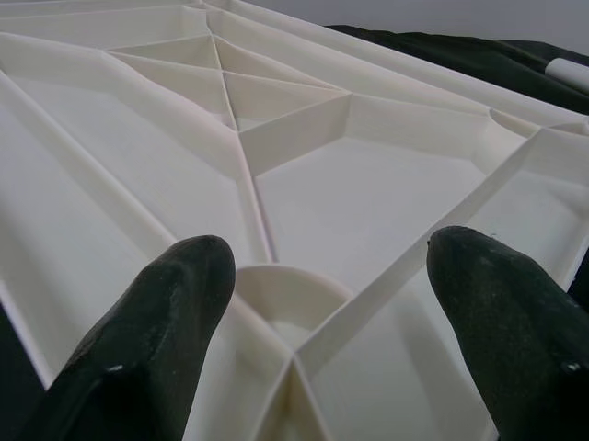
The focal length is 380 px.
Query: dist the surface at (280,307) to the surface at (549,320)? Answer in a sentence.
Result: They're about 7.6 cm apart.
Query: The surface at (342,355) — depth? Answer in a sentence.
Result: The depth is 11.4 cm.
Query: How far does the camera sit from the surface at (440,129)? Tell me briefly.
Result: 20.4 cm.
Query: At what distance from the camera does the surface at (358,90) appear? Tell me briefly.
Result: Estimated at 23.0 cm.
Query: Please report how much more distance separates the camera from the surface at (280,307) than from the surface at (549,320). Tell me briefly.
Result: Around 5.9 cm, I think.
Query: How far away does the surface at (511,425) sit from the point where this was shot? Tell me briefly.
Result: 6.6 cm from the camera.
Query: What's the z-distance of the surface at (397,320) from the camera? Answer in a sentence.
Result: It's about 12.2 cm away.
